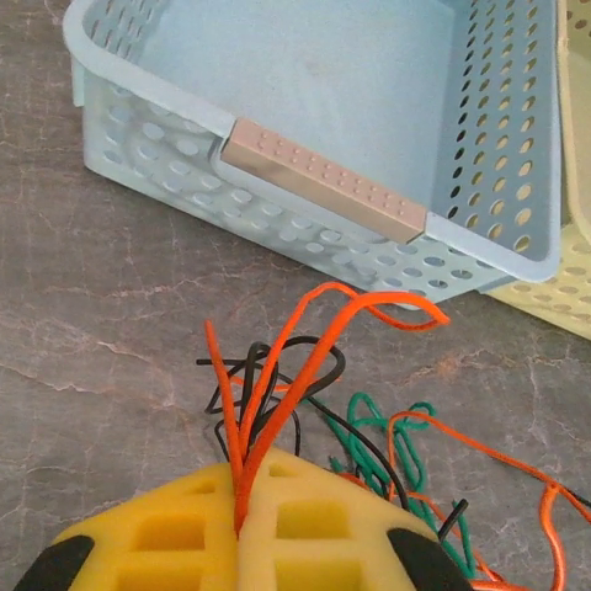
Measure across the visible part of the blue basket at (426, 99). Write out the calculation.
True span ~ 21.7 cm
Edges: (84, 150), (560, 150)
Apparent span = 560 - 84 = 476 px
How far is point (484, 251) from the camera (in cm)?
18.4
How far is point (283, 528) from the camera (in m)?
0.070
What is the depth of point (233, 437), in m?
0.085
